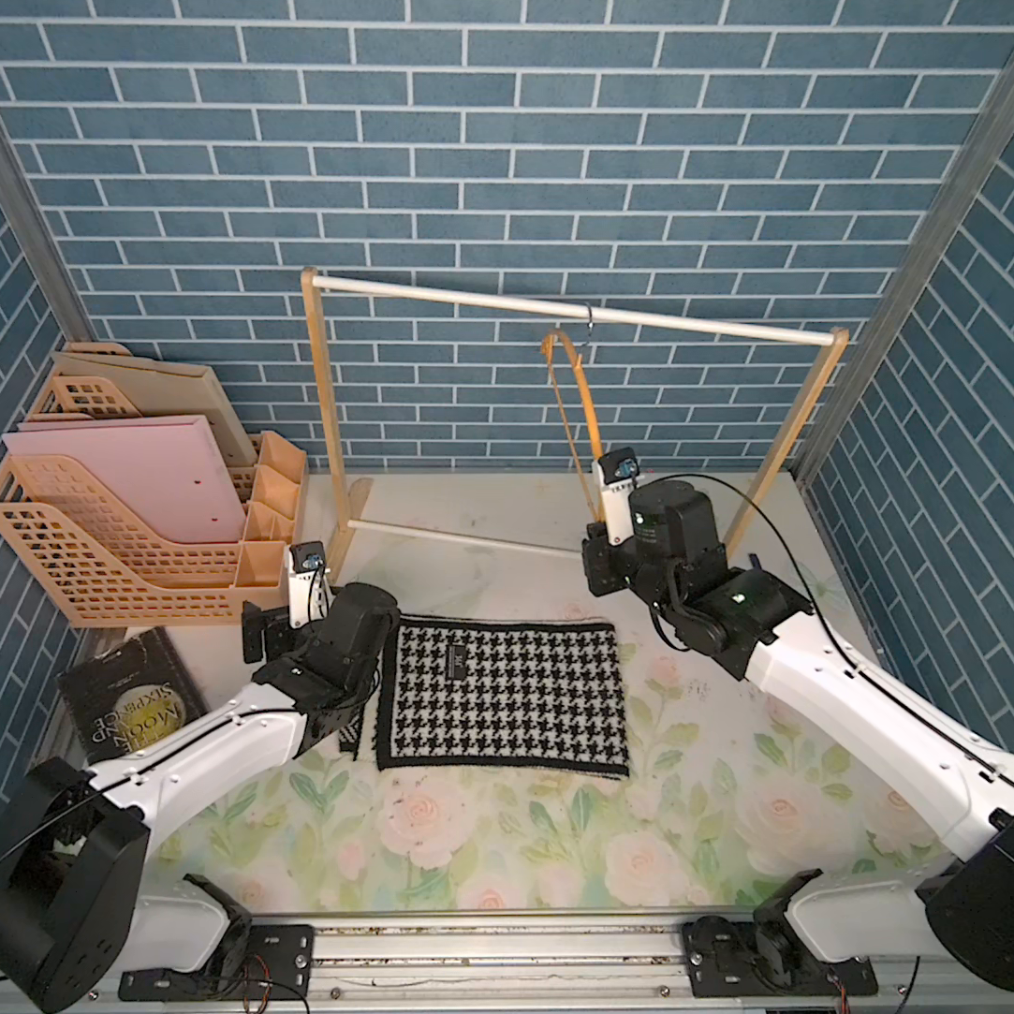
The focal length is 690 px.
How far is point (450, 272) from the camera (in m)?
0.97
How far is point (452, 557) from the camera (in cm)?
112.4
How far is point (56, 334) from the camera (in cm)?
100.8
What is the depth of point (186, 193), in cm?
89.1
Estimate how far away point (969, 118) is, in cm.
83.1
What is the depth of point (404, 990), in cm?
74.3
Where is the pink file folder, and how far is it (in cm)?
(166, 478), 92.9 cm
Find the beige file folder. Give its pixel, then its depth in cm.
(161, 389), 96.6 cm
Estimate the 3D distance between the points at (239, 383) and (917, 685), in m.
1.12
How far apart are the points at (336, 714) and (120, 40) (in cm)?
76.8
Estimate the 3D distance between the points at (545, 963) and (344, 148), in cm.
98.5
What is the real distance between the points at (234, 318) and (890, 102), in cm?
88.8
